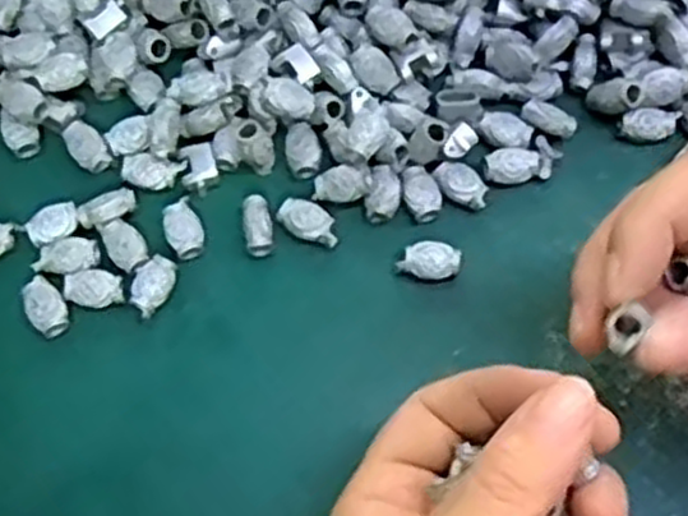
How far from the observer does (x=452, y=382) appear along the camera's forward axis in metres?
0.26

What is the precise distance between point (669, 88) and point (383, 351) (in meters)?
0.14

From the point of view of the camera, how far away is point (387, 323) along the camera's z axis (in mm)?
314

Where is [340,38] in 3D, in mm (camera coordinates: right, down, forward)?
(-1, -79, 337)

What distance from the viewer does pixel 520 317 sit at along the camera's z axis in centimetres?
31.6

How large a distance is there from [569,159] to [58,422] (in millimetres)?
198

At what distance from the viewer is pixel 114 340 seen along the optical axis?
0.31m

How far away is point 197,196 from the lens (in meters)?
0.33

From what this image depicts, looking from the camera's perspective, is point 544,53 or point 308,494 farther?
point 544,53

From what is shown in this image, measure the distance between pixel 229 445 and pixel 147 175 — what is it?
0.320ft

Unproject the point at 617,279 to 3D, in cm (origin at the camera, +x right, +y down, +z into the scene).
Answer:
(6.7, 0.5, 23.2)

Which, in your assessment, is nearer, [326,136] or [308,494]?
[308,494]

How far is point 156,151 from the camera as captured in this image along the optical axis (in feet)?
1.06

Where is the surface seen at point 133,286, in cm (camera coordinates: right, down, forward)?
(-7.0, 1.0, 31.1)

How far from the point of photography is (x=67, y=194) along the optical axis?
32.8 centimetres

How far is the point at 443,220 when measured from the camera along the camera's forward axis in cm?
32.7

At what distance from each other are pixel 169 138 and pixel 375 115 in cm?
7.2

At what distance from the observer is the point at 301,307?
314 mm

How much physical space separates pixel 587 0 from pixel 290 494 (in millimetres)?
200
